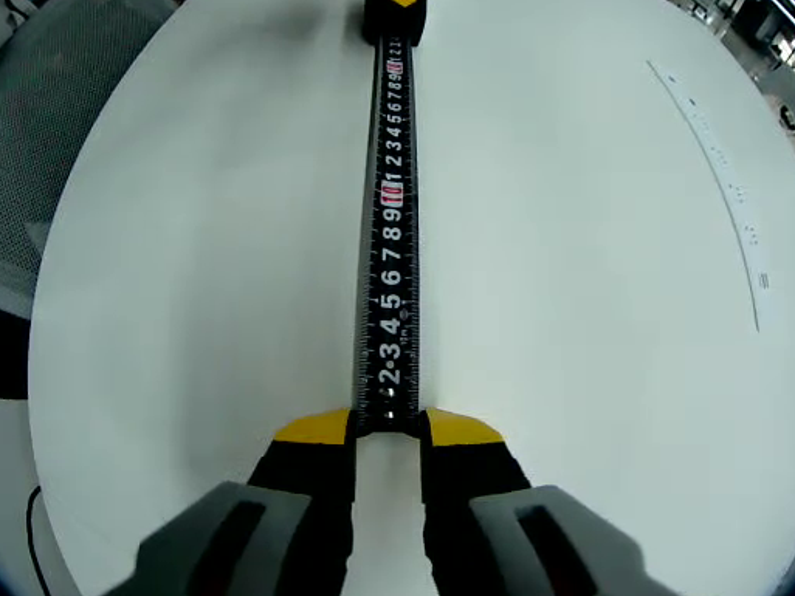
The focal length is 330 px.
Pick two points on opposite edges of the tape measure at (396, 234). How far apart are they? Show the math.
Physical size ~ 2.3 cm
Endpoints: (363, 234), (417, 235)
Size in the image = sqrt((417 - 363)**2 + (235 - 234)**2) = 54 px
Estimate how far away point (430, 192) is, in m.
0.164
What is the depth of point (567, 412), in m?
0.126
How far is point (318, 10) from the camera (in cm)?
23.4
